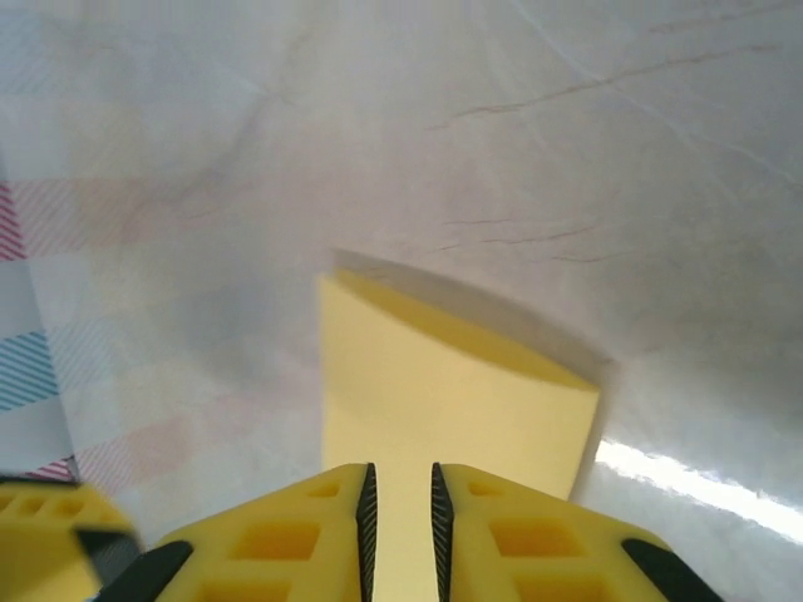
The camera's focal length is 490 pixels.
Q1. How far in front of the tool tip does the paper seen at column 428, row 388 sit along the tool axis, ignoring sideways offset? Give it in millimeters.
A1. 58 mm

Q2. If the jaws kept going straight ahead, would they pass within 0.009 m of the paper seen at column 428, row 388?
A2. no

